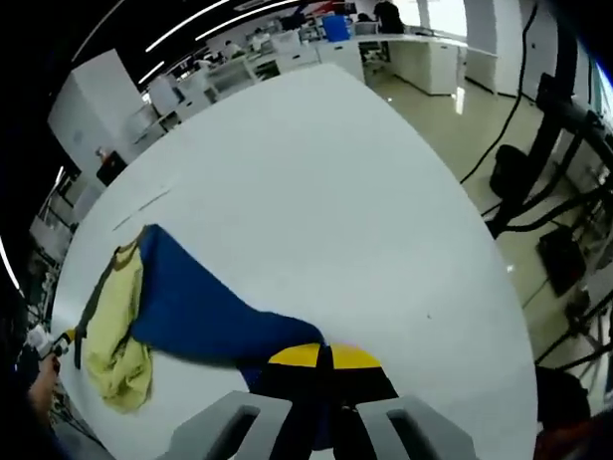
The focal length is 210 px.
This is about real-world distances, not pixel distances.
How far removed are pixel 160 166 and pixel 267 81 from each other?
1.665 ft

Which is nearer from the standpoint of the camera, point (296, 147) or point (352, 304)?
point (352, 304)

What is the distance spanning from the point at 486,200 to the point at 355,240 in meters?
1.378

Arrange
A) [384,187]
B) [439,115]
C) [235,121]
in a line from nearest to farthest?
[384,187], [235,121], [439,115]

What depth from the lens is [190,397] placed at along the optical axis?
0.440 feet

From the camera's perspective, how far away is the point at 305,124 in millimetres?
331

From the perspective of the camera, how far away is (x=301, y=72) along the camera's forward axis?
0.617m

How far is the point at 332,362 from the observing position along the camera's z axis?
85mm

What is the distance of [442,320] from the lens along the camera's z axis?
0.120 metres

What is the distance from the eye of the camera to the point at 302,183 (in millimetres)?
242

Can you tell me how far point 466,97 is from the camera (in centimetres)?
175.6

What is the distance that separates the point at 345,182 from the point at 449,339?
0.592 feet

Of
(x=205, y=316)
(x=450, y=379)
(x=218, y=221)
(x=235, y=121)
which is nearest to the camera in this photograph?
(x=450, y=379)

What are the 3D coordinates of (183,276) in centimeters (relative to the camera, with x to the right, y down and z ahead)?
(-14.4, 5.1, 21.2)

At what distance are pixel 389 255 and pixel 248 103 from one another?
603 mm

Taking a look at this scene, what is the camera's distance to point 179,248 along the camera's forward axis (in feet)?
0.795

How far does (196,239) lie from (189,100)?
7.611 ft

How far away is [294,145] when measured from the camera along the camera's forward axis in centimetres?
29.7

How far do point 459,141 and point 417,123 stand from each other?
42.5cm

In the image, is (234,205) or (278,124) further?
(278,124)

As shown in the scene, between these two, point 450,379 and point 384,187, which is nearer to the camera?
point 450,379

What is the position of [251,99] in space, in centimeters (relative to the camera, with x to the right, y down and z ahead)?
(-17.7, -41.2, 55.4)

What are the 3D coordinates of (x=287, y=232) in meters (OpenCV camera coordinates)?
(-0.019, 0.002, 0.208)
